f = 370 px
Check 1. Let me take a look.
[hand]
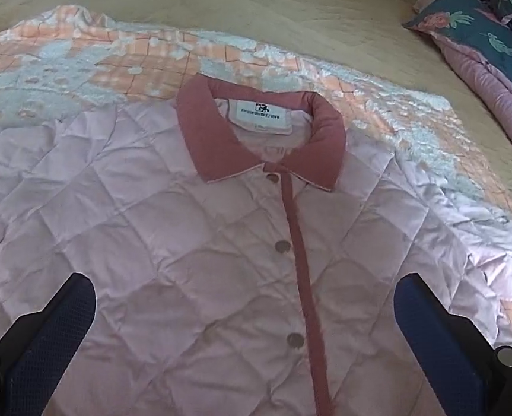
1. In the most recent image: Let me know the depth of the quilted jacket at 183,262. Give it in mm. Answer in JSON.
{"answer_mm": 331}
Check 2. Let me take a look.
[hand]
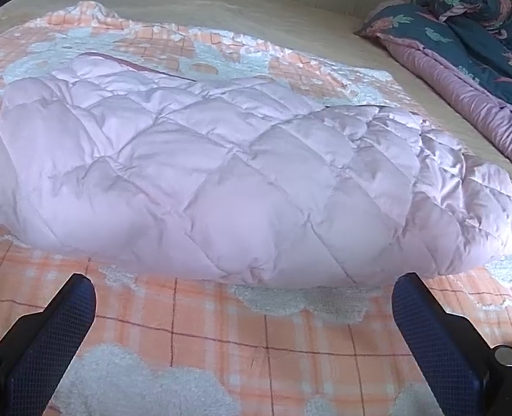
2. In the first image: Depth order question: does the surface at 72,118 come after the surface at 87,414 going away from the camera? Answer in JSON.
{"answer": true}
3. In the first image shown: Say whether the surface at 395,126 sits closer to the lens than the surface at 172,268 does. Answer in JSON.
{"answer": false}
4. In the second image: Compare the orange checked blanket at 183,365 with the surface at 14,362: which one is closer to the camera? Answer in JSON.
{"answer": "surface at 14,362"}
